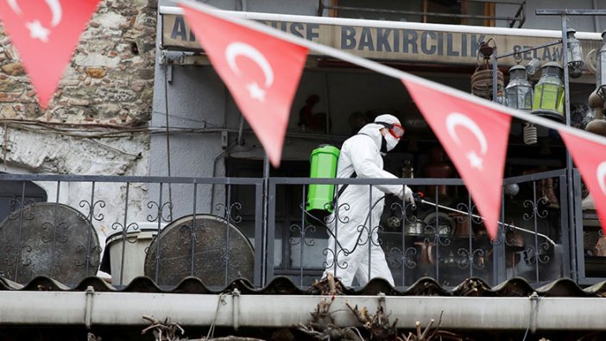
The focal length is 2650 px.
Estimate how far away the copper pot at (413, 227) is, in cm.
2328.1
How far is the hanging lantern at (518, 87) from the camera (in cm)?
2128.1
